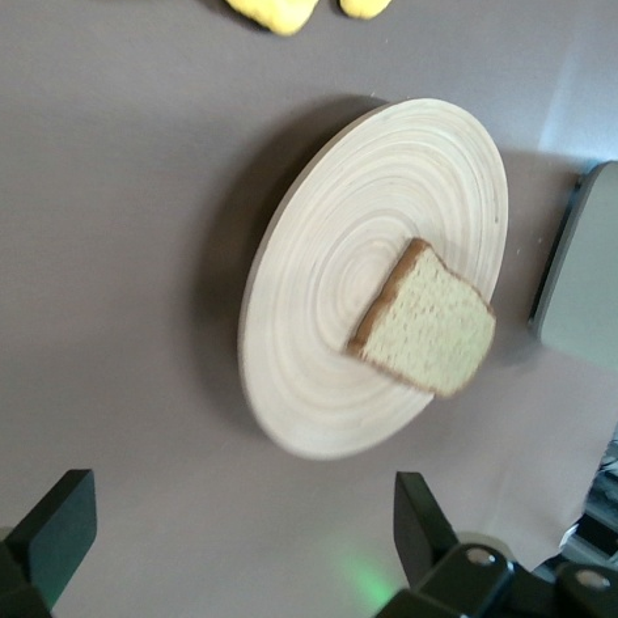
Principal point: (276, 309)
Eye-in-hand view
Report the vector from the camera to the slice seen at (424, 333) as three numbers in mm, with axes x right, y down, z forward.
(133, 21, 456)
